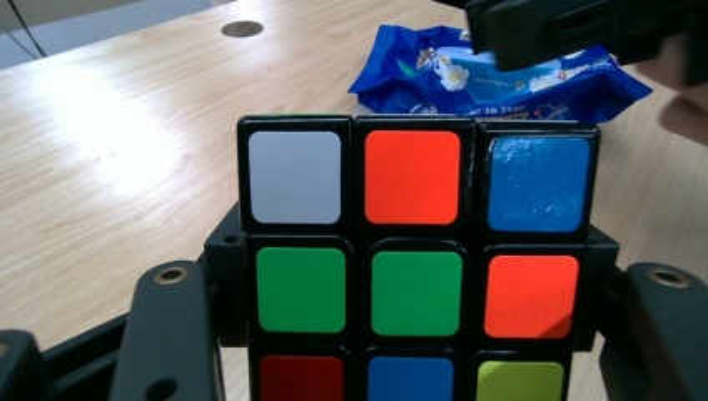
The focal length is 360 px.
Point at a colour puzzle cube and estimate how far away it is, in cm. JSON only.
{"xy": [416, 214], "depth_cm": 7.0}
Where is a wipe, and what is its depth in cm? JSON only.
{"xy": [423, 77], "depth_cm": 28.1}
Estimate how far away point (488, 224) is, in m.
0.069
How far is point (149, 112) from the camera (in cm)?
30.7
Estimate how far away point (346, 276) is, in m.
0.072
